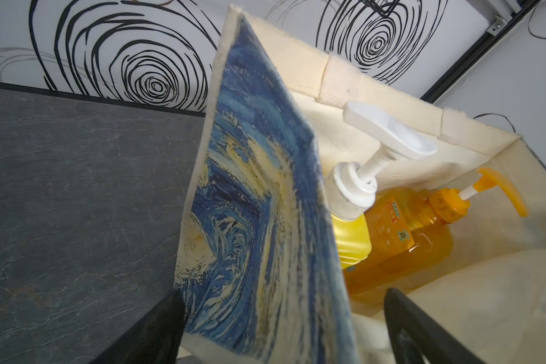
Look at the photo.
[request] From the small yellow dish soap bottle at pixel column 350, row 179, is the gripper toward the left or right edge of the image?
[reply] Left.
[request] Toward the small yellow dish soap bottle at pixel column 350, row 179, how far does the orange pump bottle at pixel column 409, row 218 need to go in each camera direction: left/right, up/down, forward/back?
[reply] Left 11.3 centimetres, up 4.7 centimetres, back 12.6 centimetres.
